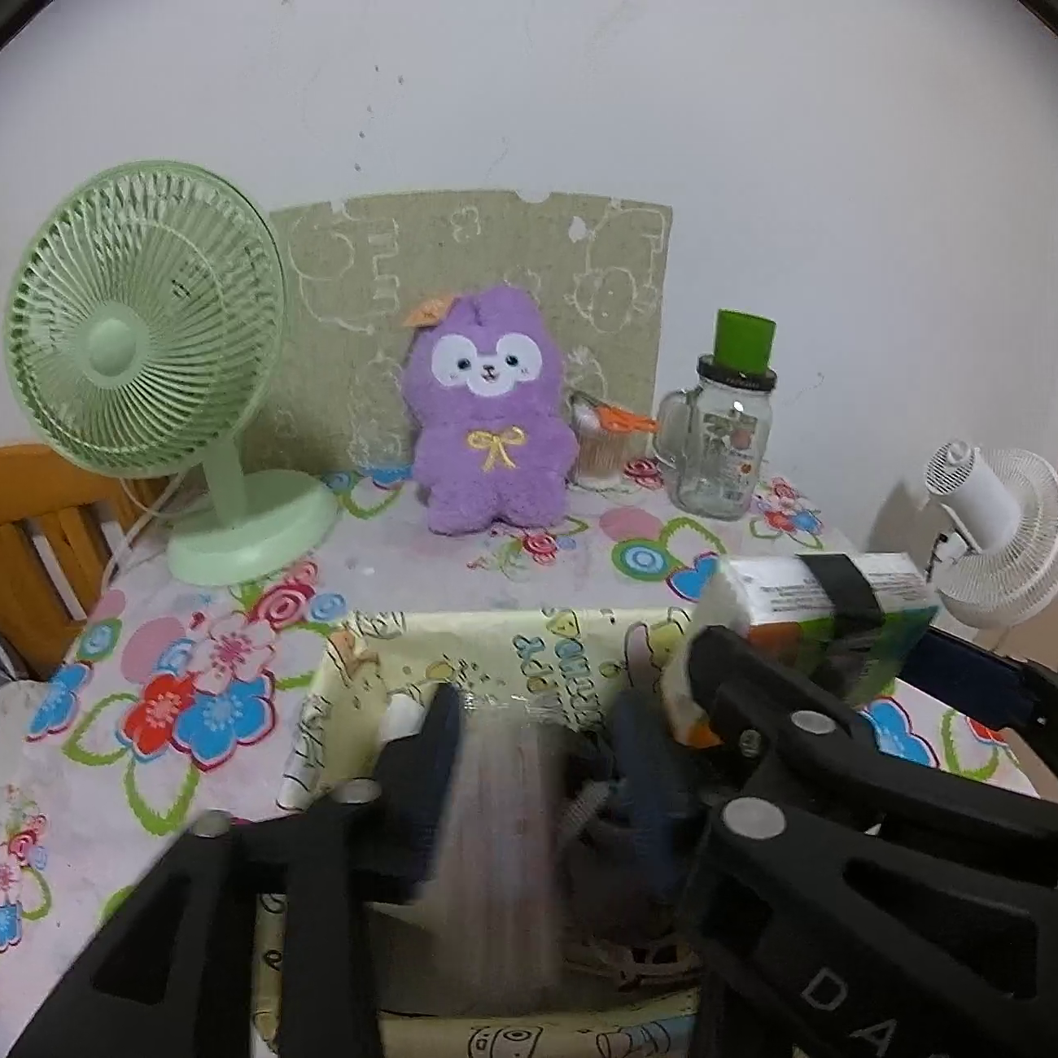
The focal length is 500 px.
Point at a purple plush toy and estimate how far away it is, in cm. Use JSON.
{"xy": [482, 376], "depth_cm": 37.8}
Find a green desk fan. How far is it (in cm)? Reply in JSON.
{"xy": [147, 299], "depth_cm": 18.5}
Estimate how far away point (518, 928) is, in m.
0.12
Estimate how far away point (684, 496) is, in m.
0.44
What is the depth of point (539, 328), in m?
0.41
